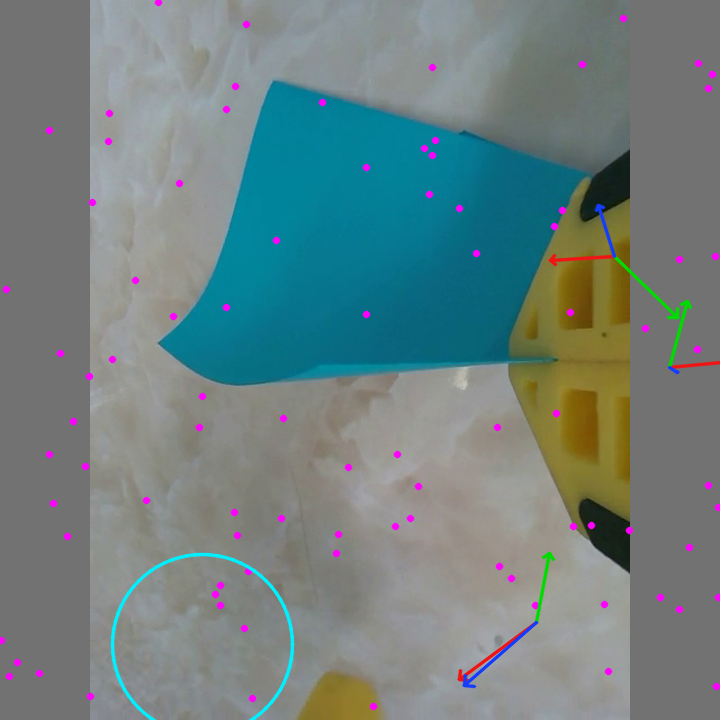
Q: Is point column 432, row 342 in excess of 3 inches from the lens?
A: Yes.
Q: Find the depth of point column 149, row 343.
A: I'd estimate 8.0 inches.
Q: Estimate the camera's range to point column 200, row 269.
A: About 6.9 inches.
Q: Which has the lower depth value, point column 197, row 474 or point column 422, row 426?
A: Point column 422, row 426 is nearer the lens.
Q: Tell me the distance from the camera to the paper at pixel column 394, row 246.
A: 5.4 inches.
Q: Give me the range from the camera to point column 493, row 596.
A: Approximately 6.5 inches.
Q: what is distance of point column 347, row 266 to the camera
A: Estimated at 5.8 inches.
